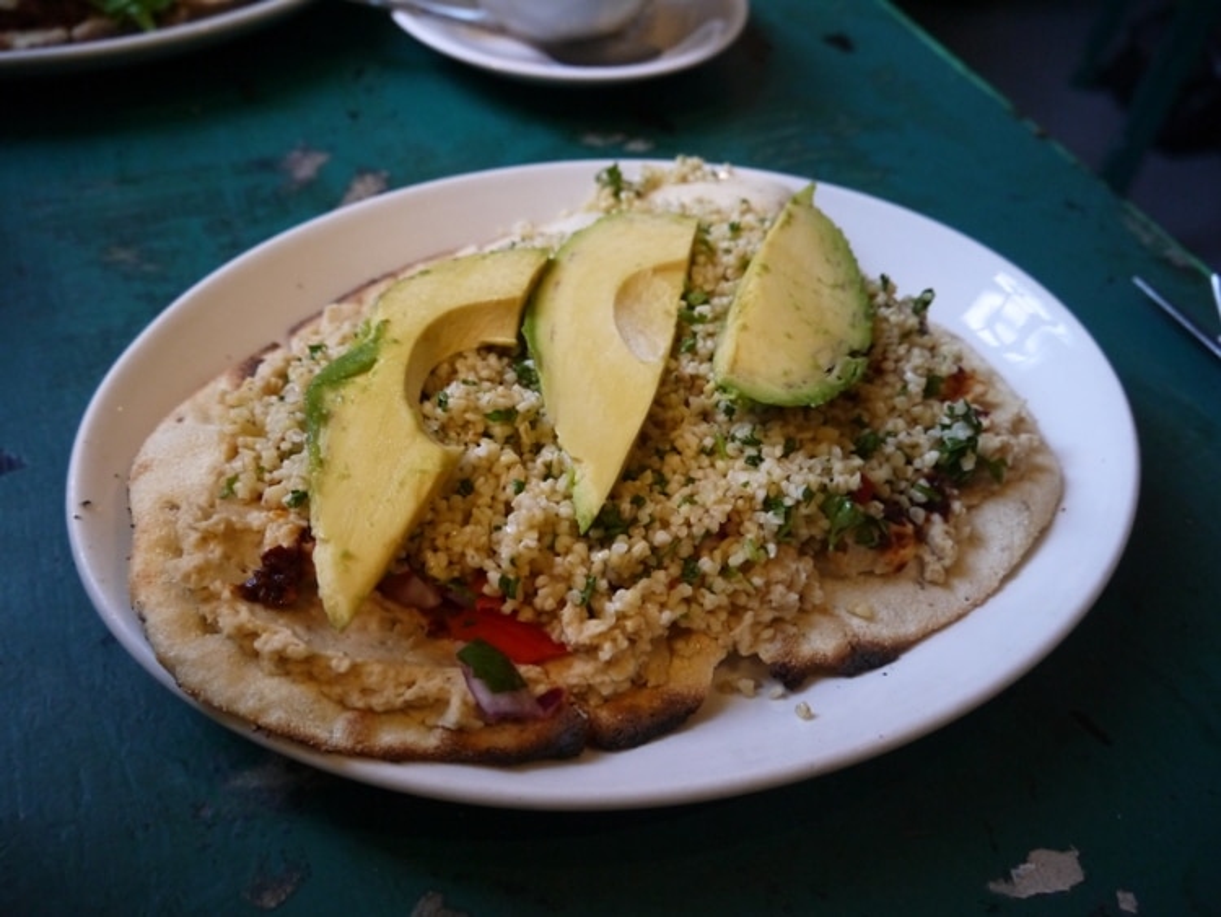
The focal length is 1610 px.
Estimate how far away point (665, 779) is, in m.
0.39
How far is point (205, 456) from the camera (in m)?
0.45
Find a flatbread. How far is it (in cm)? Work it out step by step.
Position in the image: (625, 570)
Endpoints: (131, 590), (1049, 518)
Size in the image = √((1049 - 131)² + (590 - 518)²) = 921 px
Actual size ≈ 24.2 cm
Distance from the camera = focal length × actual size / size in the image = 1610 × 24.2 / 921 = 42.3 cm
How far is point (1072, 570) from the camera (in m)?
0.44
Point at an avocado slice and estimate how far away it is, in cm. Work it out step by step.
Position in the image: (388, 417)
Endpoints: (323, 606), (476, 254)
Size in the image = √((476 - 323)² + (606 - 254)²) = 384 px
Actual size ≈ 10.1 cm
Distance from the camera = focal length × actual size / size in the image = 1610 × 10.1 / 384 = 42.3 cm
